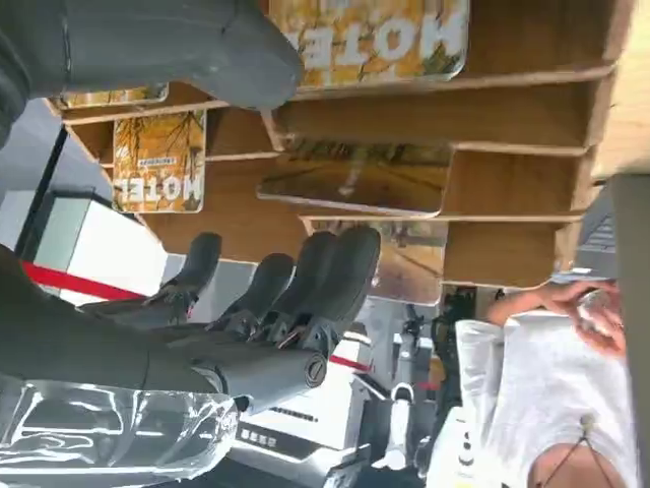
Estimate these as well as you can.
Q1. the spot at pixel (396, 429) or the card at (160, 161) nearer to camera
A: the card at (160, 161) B: the spot at pixel (396, 429)
A1. A: the card at (160, 161)

Q2. Could you estimate how far the spot at pixel (375, 166) is from the camera?
A: 69 mm B: 562 mm C: 279 mm D: 139 mm
A2. D: 139 mm

Q3. depth from camera for the spot at pixel (547, 135)
A: 282 mm B: 136 mm
A3. B: 136 mm

